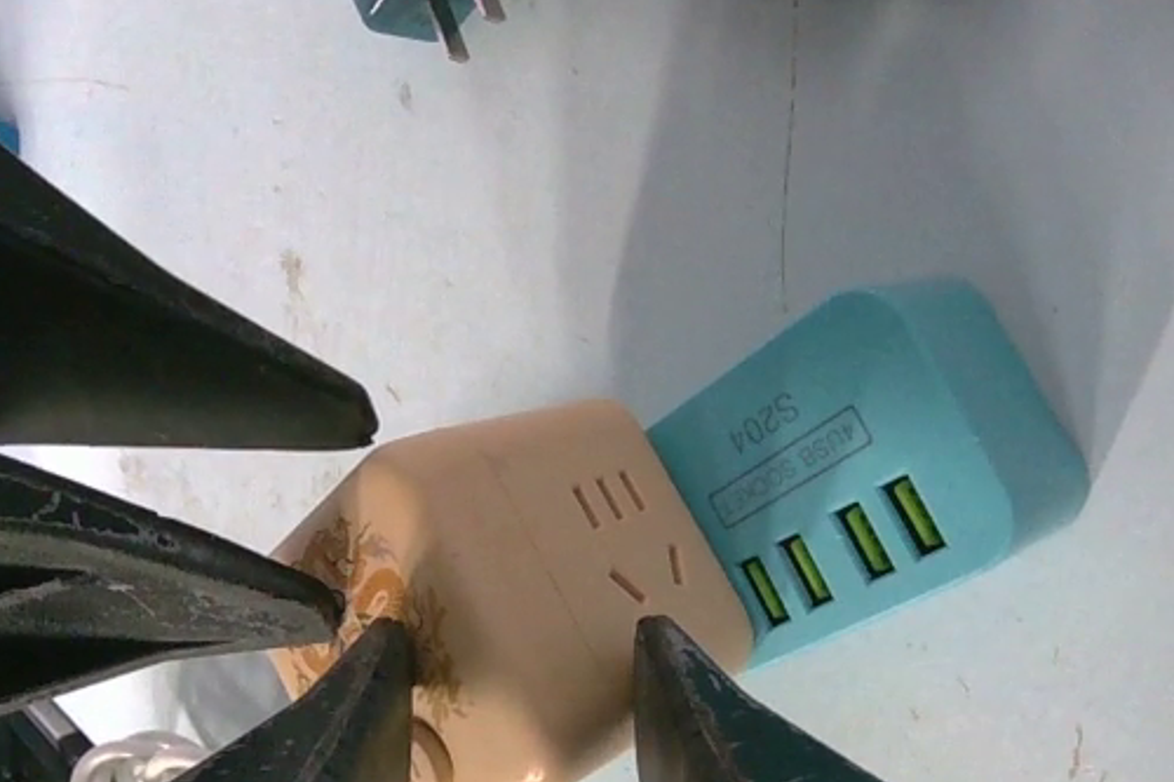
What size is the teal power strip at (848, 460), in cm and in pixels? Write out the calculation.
Actual span ≈ 5.9 cm
Opposite edges: (701, 527), (1030, 378)
Span in the image = √((1030 - 701)² + (527 - 378)²) = 361 px
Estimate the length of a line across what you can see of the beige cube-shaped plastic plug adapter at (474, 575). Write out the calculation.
Actual span ≈ 5.6 cm
Opposite edges: (397, 443), (589, 771)
Span in the image = √((589 - 397)² + (771 - 443)²) = 380 px
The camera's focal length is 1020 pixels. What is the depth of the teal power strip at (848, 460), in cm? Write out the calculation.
Distance from the camera = focal length × actual span / span in the image = 1020 × 5.9 / 361 = 16.7 cm
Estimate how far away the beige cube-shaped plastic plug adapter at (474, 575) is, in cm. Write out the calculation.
Distance from the camera = focal length × actual span / span in the image = 1020 × 5.6 / 380 = 15.0 cm
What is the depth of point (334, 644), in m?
0.16
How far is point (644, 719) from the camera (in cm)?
13.0
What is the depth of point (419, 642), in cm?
14.7
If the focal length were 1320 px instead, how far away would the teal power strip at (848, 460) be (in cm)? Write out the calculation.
Distance from the camera = focal length × actual span / span in the image = 1320 × 5.9 / 361 = 21.6 cm
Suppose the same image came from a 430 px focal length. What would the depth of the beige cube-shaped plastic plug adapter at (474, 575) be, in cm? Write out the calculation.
Distance from the camera = focal length × actual span / span in the image = 430 × 5.6 / 380 = 6.3 cm
